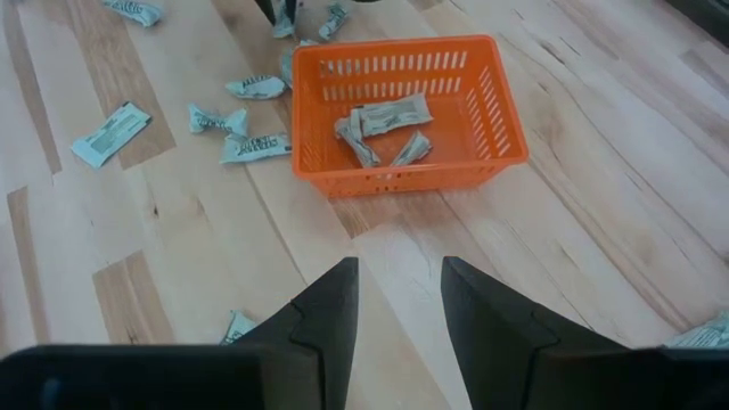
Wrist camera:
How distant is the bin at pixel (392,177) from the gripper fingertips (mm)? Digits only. 147
